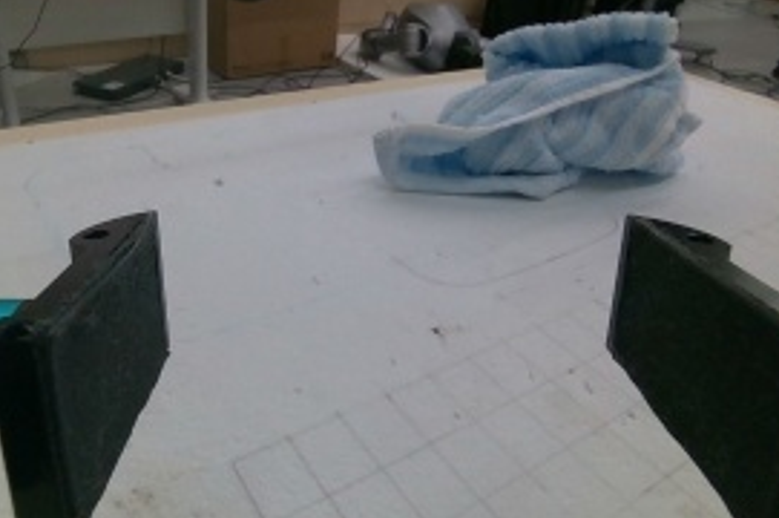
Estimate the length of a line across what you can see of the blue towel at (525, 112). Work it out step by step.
Real span: about 18.2 cm
Edge pixels: (375, 138), (684, 86)
Span in the image = sqrt((684 - 375)^2 + (138 - 86)^2) = 313 px
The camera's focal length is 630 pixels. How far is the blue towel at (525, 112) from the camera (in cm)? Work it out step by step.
Depth = focal length * real span / span in the image = 630 * 18.2 / 313 = 36.6 cm
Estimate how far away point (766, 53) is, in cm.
327.8
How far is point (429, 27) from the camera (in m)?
2.477
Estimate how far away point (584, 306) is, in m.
0.274
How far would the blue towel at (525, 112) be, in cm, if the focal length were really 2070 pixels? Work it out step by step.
Depth = focal length * real span / span in the image = 2070 * 18.2 / 313 = 120.4 cm
